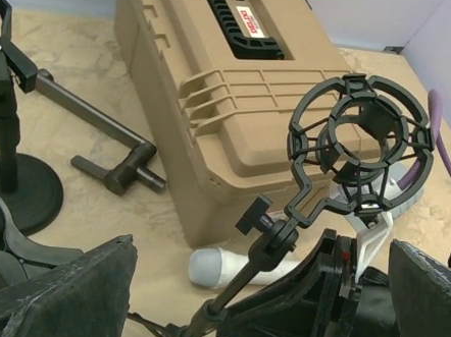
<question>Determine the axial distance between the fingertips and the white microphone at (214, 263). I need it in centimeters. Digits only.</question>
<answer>18.7</answer>
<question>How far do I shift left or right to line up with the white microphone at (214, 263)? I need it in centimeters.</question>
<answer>left: 7.6</answer>
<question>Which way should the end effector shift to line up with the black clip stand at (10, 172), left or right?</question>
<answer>left</answer>
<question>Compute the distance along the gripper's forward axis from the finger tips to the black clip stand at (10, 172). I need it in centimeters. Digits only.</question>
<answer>22.6</answer>
